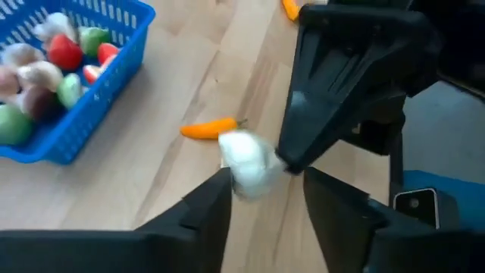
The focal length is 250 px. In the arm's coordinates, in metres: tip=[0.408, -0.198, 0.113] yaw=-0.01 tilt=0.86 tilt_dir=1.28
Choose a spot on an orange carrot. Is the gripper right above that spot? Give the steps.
Orange carrot: at (204, 131)
Where the gripper would land: (261, 185)
Offset right in the picture: about -0.016 m
Offset up in the picture: about 0.077 m
Picture right, in the arm's axes = (cos(yaw), sin(yaw)) = (cos(-0.01), sin(-0.01)) = (1.000, -0.010)
Picture up, in the arm's axes = (-sin(yaw), cos(yaw)) = (0.010, 1.000)
Move = offset right * picture right + offset up * picture up = -0.016 * (1.000, -0.010) + 0.077 * (0.010, 1.000) = (-0.015, 0.077) m
Target = tip + move = (0.408, -0.198) + (-0.015, 0.077) = (0.393, -0.121) m
Length of the move = sqrt((-0.015)^2 + 0.077^2) = 0.078 m
Lined up (within 0.02 m)? 0.078 >= 0.02, so no
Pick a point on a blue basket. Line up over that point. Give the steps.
Blue basket: at (125, 16)
Where the gripper would land: (261, 185)
Offset right in the picture: about -0.100 m
Offset up in the picture: about 0.163 m
Picture right, in the arm's axes = (cos(yaw), sin(yaw)) = (cos(-0.01), sin(-0.01)) = (1.000, -0.010)
Picture up, in the arm's axes = (-sin(yaw), cos(yaw)) = (0.010, 1.000)
Move = offset right * picture right + offset up * picture up = -0.100 * (1.000, -0.010) + 0.163 * (0.010, 1.000) = (-0.098, 0.164) m
Target = tip + move = (0.408, -0.198) + (-0.098, 0.164) = (0.310, -0.034) m
Length of the move = sqrt((-0.098)^2 + 0.164^2) = 0.191 m
Lined up before moving (within 0.02 m)? 0.191 >= 0.02, so no
